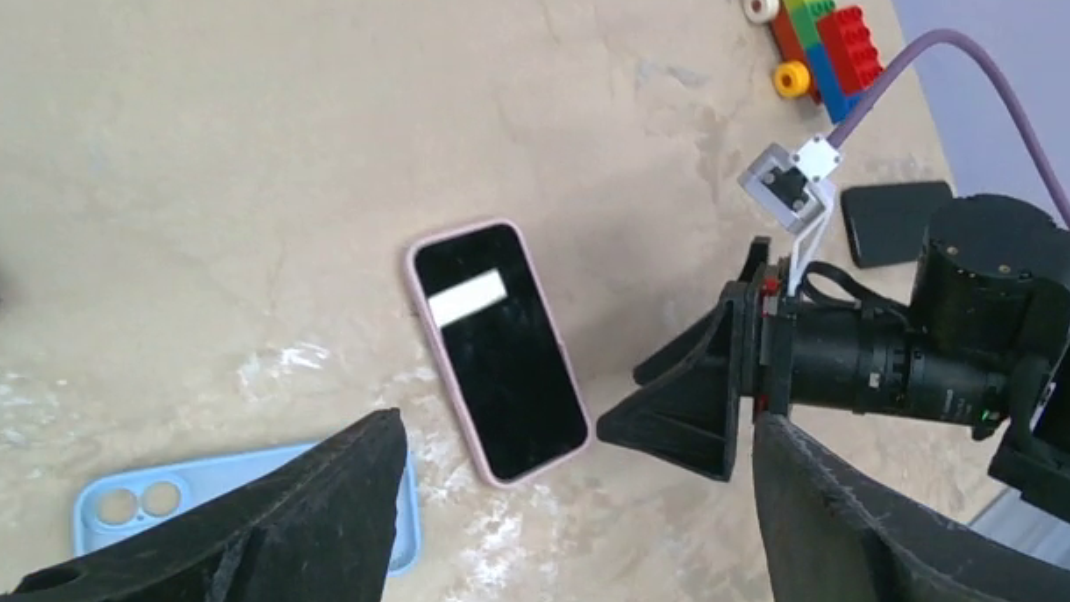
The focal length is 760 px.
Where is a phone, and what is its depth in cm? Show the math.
Position in the image: (474, 286)
Edges: (454, 231), (543, 470)
Apparent span = sqrt((543 - 454)**2 + (470 - 231)**2) = 255 px
Actual span ~ 15.1 cm
Depth = focal length * actual span / apparent span = 760 * 15.1 / 255 = 45.0 cm
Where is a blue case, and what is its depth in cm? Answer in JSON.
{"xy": [206, 476], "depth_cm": 36.2}
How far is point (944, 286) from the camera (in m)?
0.321
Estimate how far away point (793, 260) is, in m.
0.379
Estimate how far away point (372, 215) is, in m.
0.426
